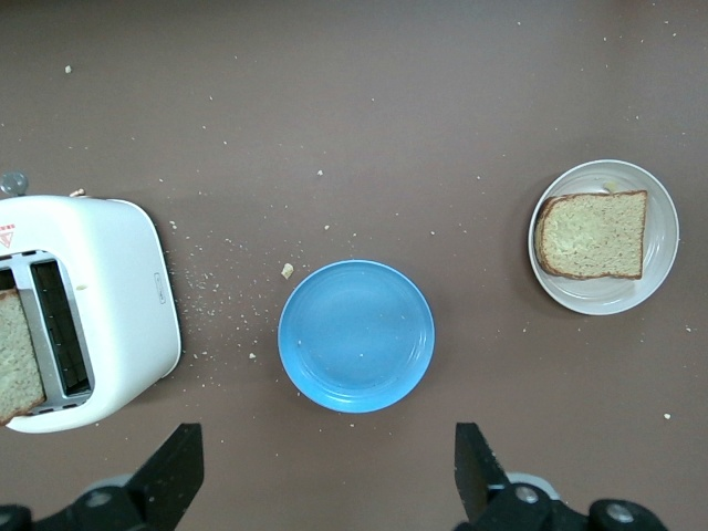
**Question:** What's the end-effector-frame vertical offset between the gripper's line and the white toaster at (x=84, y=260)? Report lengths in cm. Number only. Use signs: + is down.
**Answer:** -5.1

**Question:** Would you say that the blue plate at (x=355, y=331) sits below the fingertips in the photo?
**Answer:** no

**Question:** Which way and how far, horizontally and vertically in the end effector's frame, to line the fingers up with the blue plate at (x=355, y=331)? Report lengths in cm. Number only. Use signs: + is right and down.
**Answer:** [0.7, 5.2]

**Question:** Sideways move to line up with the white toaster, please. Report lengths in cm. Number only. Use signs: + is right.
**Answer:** -23.8

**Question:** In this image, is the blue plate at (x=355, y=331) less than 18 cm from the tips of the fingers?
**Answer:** no

